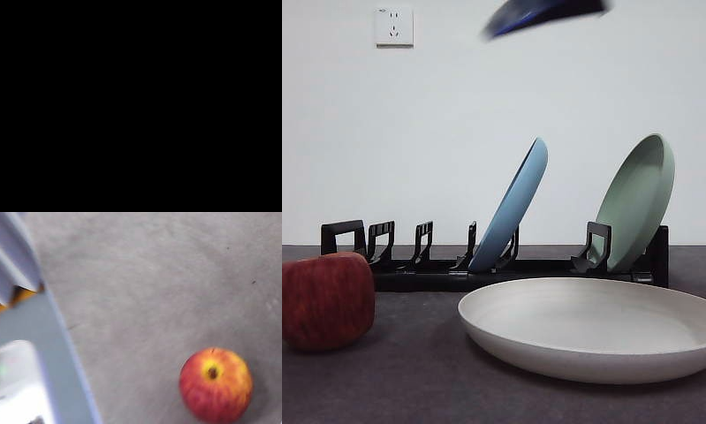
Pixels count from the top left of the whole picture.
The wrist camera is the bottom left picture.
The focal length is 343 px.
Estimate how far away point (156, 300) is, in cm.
45.8
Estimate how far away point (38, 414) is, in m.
0.409
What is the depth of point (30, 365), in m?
0.448
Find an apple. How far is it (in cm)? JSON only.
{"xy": [216, 384], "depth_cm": 31.2}
